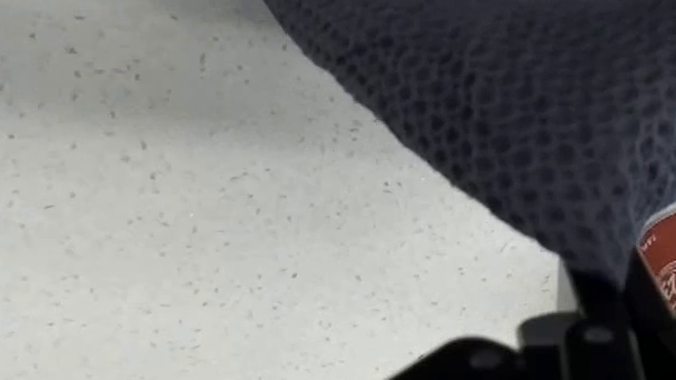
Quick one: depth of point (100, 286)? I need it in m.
around 0.380 m
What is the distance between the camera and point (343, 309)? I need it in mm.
around 403 mm
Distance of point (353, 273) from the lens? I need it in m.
around 0.389 m
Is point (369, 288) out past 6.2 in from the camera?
yes
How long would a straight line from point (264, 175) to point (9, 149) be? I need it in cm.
around 9.6 cm
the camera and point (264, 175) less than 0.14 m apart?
no
